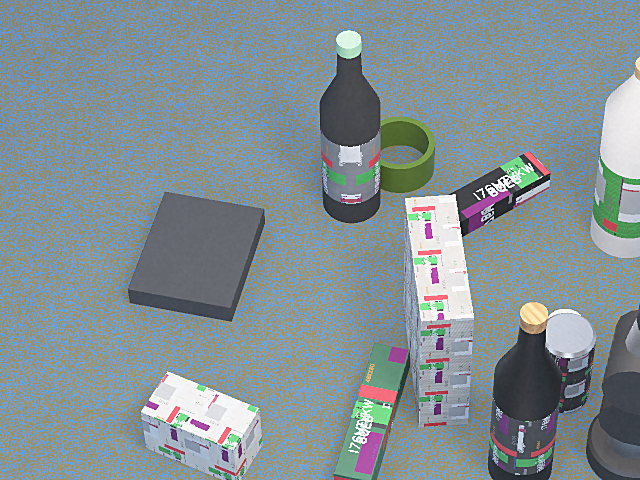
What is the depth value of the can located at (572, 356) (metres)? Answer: 2.41 m
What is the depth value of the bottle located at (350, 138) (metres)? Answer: 2.57 m
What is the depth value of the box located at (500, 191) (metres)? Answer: 2.68 m
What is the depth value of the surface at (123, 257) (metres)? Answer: 2.67 m
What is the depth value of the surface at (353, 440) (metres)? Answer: 2.44 m
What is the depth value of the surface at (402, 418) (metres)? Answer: 2.50 m
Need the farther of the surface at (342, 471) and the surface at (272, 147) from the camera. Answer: the surface at (272, 147)
